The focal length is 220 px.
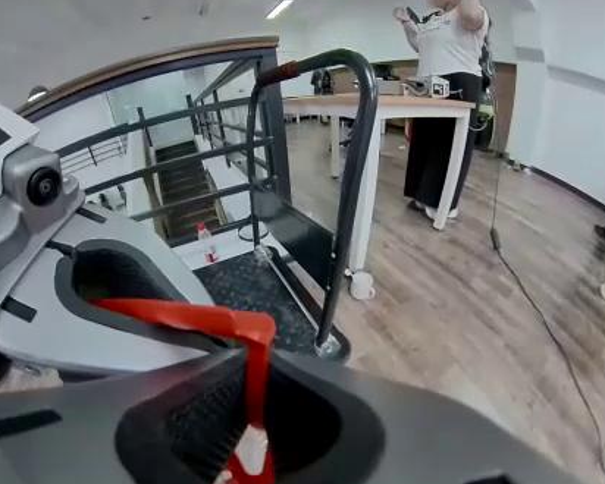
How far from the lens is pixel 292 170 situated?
8.251 feet

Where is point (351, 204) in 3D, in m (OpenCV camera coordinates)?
(0.077, -0.057, 0.345)

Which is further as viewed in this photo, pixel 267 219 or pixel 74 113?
pixel 74 113

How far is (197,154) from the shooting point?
77.0 cm

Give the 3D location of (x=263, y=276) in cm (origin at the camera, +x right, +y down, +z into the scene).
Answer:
(-14.6, 13.3, 83.0)

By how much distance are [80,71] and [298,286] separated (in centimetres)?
111.0

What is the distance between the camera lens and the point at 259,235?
2.856 ft

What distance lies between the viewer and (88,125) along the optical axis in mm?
3922

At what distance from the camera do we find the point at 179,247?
3.126 ft

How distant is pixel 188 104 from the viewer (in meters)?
4.977

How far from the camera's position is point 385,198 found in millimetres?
1746

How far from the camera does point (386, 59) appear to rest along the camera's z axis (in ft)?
12.231

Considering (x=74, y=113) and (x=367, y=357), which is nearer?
(x=367, y=357)

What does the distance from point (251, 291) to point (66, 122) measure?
7526 mm

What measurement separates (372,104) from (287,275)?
0.665 metres

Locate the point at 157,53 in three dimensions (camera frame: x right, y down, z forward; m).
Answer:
(-0.451, -0.648, 0.504)

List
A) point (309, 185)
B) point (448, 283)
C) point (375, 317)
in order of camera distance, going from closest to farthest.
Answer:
point (375, 317) → point (448, 283) → point (309, 185)

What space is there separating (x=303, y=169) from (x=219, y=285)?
2.033 m

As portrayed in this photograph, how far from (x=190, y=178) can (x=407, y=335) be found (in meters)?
5.765

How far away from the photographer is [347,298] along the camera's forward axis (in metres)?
0.962

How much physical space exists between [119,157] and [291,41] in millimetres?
5765

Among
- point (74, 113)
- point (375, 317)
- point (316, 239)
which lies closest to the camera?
point (316, 239)

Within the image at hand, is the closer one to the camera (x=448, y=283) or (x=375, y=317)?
(x=375, y=317)
